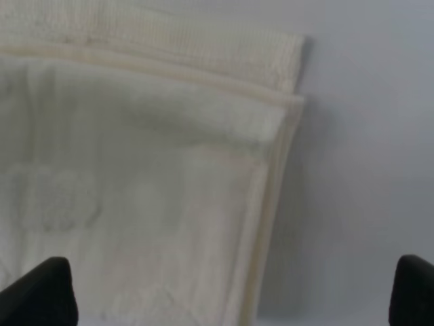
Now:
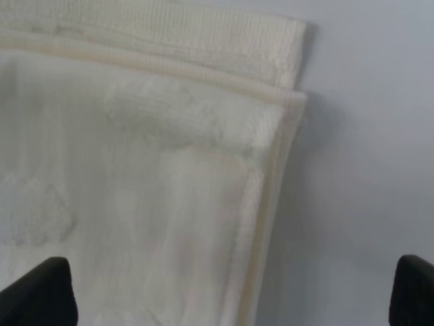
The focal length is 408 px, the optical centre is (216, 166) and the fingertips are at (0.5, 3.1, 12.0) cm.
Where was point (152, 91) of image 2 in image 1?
[172, 94]
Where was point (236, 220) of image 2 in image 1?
[243, 207]
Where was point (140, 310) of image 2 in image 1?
[156, 289]
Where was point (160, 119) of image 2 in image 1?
[179, 118]
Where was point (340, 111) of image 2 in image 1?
[335, 112]
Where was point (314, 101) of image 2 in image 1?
[312, 103]
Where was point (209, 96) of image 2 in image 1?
[221, 98]
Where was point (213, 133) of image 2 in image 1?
[225, 130]
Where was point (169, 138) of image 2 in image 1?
[185, 136]
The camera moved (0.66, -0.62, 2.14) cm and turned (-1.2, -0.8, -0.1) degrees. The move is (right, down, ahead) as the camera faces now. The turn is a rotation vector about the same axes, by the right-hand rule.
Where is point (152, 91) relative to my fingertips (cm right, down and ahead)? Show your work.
Same point in image 1: (172, 94)
Lens distortion: small
With the camera's turn undone = (172, 94) rotated by (1.2, 0.8, 0.1) degrees = (178, 85)
Parallax in x = 178 - 152 = 26 px
Pixels from centre = 178 - 216 = -38 px
Depth = (focal length * move right - pixels from centre * move ahead) / parallax = (408 * 0.66 - (-38) * 2.14) / 26 = (269.28 - (-81.32)) / 26 = 350.6 / 26 = 13.5 cm
Right of the camera = (x - centre x) * depth / focal length = (152 - 216) * 13.5 / 408 = -2.1 cm
Down from the camera = (y - centre y) * depth / focal length = (91 - 166) * 13.5 / 408 = -2.5 cm
From the fingertips = (right, down, depth) - fingertips = (-2.1, -2.5, 13.5) - (0.5, 3.1, 12.0) = (-2.6, -5.6, 1.5) cm
If I closed now, would that point be between the fingertips? no
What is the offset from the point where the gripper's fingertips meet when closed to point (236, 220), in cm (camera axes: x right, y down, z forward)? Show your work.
Same point in image 1: (243, 207)
Lens distortion: small
With the camera's turn undone = (243, 207) rotated by (1.2, 0.8, 0.1) degrees = (249, 198)
Parallax in y = 198 - 220 = -22 px
Pixels from centre = 198 - 166 = 32 px
Depth = (focal length * move down - pixels from centre * move ahead) / parallax = (408 * (-0.62) - 32 * 2.14) / (-22) = (-252.96 - 68.48) / (-22) = -321.44 / (-22) = 14.6 cm
Right of the camera = (x - centre x) * depth / focal length = (236 - 216) * 14.6 / 408 = 0.7 cm
Down from the camera = (y - centre y) * depth / focal length = (220 - 166) * 14.6 / 408 = 1.9 cm
From the fingertips = (right, down, depth) - fingertips = (0.7, 1.9, 14.6) - (0.5, 3.1, 12.0) = (0.2, -1.2, 2.6) cm
If I closed now, would that point be between the fingertips? no
